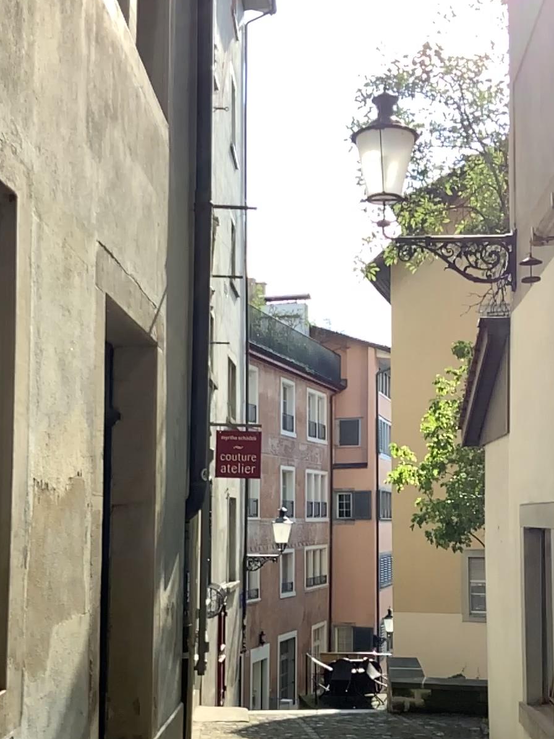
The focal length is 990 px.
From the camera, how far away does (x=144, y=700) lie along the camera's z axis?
459 centimetres

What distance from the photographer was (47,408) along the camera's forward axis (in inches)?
116

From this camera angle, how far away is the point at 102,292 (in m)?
3.85

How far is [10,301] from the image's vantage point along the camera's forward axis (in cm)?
272

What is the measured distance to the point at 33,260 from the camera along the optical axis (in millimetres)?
2872

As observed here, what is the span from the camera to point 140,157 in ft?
14.9

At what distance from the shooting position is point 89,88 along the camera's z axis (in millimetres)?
3680

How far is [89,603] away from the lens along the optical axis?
3.34 m
